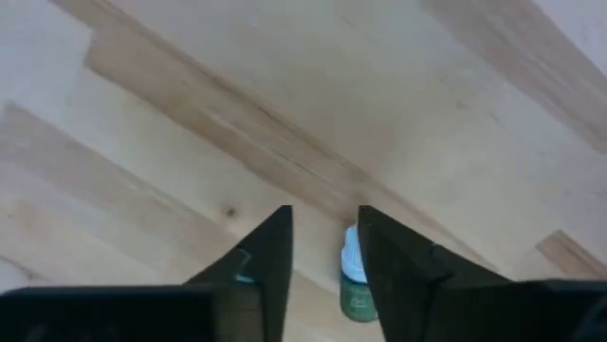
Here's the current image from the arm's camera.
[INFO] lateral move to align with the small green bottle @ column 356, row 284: Right by 1.0 centimetres.
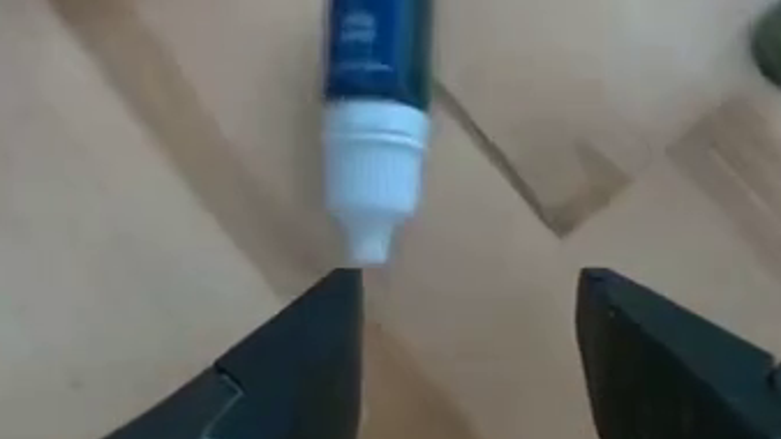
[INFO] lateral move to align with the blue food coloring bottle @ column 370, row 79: Left by 1.7 centimetres.
